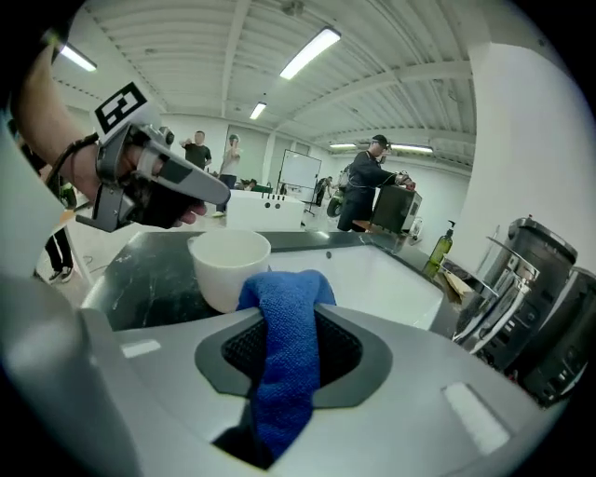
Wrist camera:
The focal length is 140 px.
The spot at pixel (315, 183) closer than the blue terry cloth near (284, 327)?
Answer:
No.
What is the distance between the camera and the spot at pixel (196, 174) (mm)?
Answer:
118 millimetres.
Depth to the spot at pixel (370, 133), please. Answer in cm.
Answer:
303 centimetres.
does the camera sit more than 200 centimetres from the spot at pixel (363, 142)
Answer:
Yes.
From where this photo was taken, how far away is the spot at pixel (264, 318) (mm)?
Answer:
84 millimetres.
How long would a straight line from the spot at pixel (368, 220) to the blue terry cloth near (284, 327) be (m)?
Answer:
1.75 metres.
